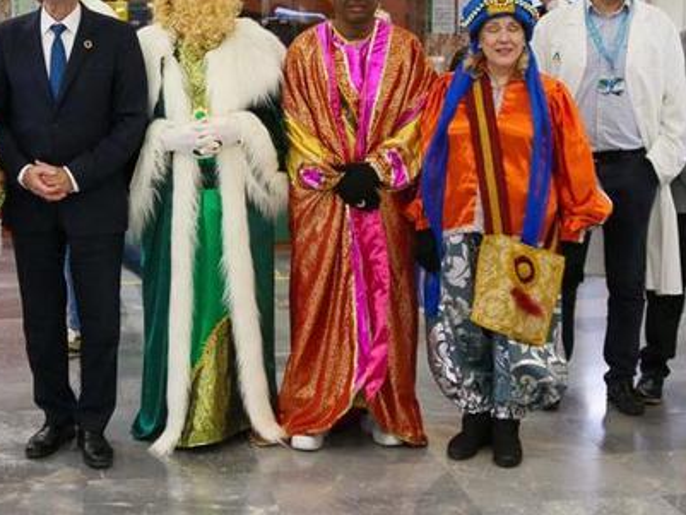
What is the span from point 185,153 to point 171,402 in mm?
854

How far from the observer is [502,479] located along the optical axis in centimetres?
396

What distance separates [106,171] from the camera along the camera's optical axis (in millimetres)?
3777

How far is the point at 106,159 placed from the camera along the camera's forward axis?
3772 mm

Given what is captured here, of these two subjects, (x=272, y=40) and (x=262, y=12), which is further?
(x=262, y=12)

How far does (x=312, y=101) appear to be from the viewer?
401cm

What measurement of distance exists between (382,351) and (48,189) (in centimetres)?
125

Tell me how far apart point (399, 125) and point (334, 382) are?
90 cm

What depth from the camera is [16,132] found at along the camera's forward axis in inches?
151

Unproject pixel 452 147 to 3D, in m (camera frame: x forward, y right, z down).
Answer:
(3.91, 0.35, -0.36)

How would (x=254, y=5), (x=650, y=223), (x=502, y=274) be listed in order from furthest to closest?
(x=254, y=5), (x=650, y=223), (x=502, y=274)

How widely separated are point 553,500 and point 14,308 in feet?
11.7

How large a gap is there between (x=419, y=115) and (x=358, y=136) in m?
0.22

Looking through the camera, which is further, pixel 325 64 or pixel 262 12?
pixel 262 12

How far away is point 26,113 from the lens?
149 inches

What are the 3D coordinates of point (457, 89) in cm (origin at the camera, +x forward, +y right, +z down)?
(389, 37, -54)

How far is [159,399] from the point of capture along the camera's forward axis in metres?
4.19

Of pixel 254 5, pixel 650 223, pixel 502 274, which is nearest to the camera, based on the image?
pixel 502 274

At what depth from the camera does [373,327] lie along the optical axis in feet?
13.5

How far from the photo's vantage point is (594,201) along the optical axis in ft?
12.9

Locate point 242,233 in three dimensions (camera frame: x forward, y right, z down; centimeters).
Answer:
(404, -34, -8)

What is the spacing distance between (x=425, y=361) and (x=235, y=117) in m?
1.97

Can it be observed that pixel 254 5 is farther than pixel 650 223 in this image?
Yes
